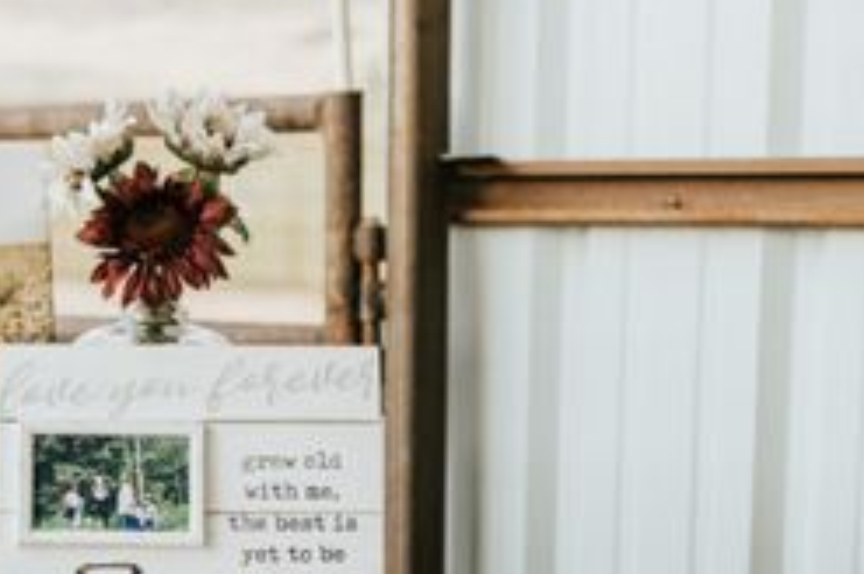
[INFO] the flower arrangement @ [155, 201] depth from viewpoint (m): 2.75
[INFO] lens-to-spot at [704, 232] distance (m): 3.15
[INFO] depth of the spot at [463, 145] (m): 3.33
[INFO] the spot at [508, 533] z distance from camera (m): 3.36
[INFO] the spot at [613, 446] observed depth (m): 3.26
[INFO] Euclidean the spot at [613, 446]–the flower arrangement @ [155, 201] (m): 0.68
